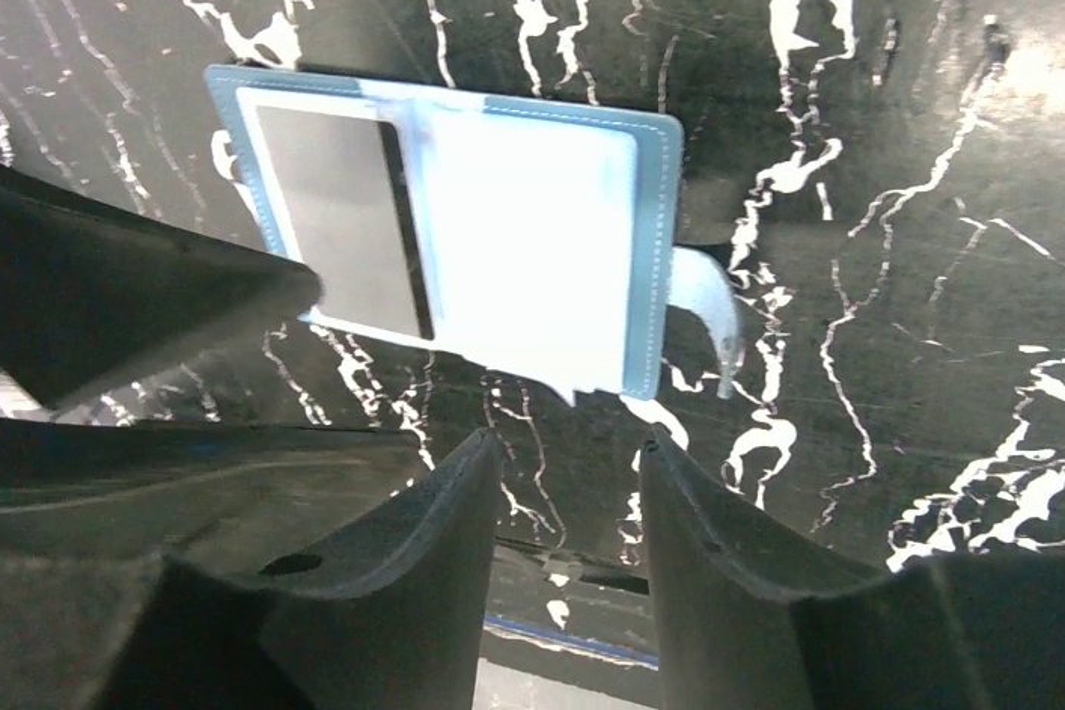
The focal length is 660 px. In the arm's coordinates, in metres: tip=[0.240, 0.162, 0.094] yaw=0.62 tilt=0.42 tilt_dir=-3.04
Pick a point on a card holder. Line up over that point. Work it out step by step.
Card holder: pixel (473, 208)
Going straight down, the gripper lands at: (652, 274)
Gap right in the picture ~ -0.058 m
Gap up in the picture ~ 0.015 m
Picture right, in the arm's axes = (cos(yaw), sin(yaw)) = (cos(0.62), sin(0.62)) = (0.814, 0.581)
Picture up, in the arm's axes = (-sin(yaw), cos(yaw)) = (-0.581, 0.814)
Move = gap right * picture right + gap up * picture up = -0.058 * (0.814, 0.581) + 0.015 * (-0.581, 0.814) = (-0.056, -0.021) m
Target = tip + move = (0.240, 0.162) + (-0.056, -0.021) = (0.184, 0.141) m
Distance to move = sqrt((-0.056)**2 + (-0.021)**2) = 0.060 m
Lined up before moving (within 0.02 m)? 0.060 >= 0.02, so no
